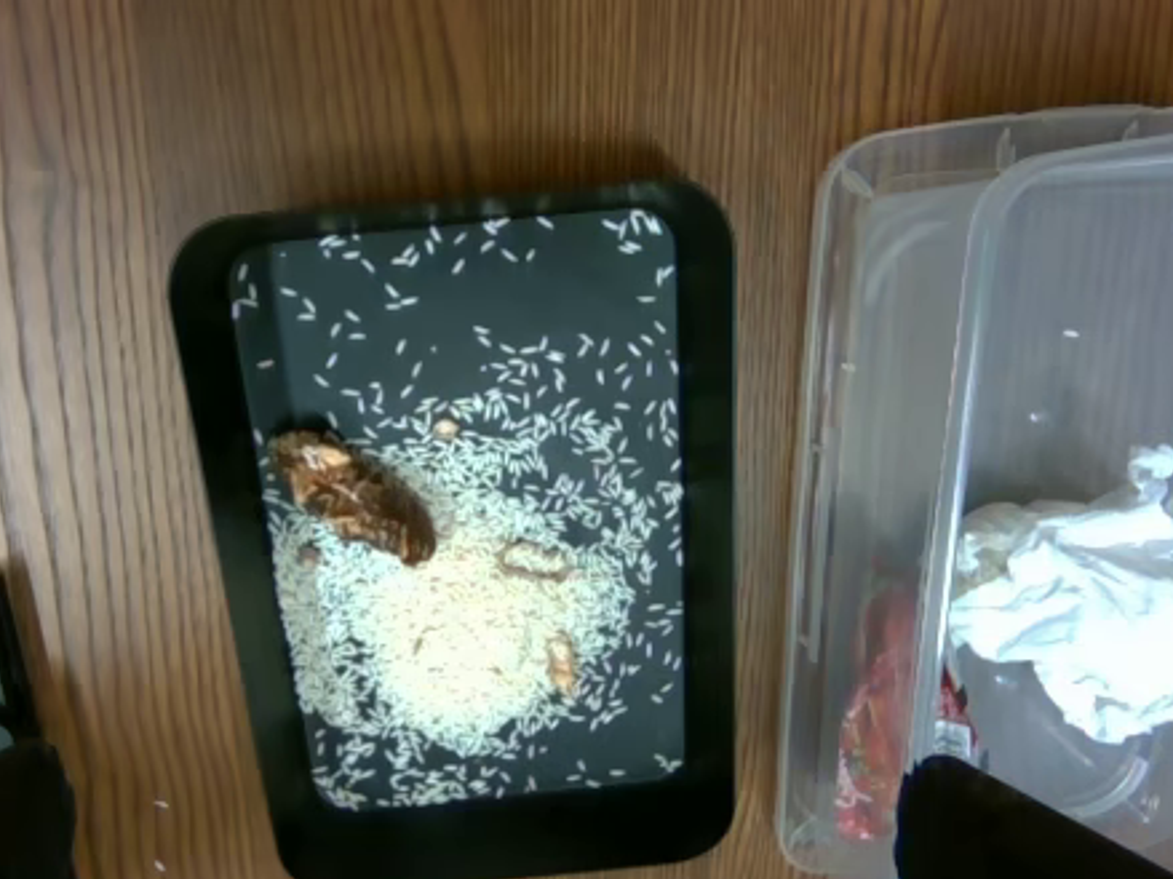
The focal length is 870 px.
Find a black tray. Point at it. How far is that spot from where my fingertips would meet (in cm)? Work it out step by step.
Where the fingertips would meet: at (483, 790), depth ≈ 9.5 cm
Black tray: at (642, 818), depth ≈ 39.4 cm
Ahead = object depth - fingertip depth = 39.4 - 9.5 = 29.9 cm
Right of the fingertips ≈ 7.0 cm
Down from the fingertips ≈ 11.9 cm
Total distance = sqrt(ahead^2 + right^2 + down^2) = sqrt(29.9^2 + 7.0^2 + 11.9^2) = 32.9 cm
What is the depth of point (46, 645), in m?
0.361
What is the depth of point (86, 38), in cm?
29.2
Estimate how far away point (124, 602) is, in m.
0.356
